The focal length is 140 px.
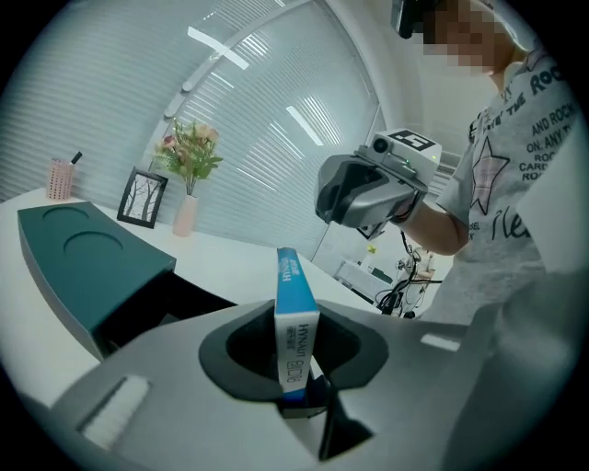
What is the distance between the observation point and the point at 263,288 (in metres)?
0.364

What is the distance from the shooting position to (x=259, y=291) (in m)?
0.343

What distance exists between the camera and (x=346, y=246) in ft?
5.251

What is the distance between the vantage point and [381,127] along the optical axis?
115.6cm

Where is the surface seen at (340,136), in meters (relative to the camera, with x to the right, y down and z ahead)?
(0.329, -0.659, 0.797)

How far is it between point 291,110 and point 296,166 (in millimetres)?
270

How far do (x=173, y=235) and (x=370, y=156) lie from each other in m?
0.513

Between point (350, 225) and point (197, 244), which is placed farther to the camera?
point (197, 244)

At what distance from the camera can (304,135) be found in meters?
0.619

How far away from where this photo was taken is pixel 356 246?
187.4 cm

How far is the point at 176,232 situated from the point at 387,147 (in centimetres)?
53.6

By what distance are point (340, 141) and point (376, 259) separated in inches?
63.42

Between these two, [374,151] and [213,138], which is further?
[213,138]

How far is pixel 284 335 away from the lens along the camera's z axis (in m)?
0.070

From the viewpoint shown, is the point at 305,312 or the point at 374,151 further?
the point at 374,151

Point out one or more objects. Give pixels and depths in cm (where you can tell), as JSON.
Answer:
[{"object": "pink pen holder", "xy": [61, 178]}, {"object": "small blue-and-white package", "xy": [296, 308], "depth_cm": 7.5}]

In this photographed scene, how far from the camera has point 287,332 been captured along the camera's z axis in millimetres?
70

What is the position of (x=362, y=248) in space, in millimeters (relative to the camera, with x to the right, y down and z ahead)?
(1045, 225, 1941)
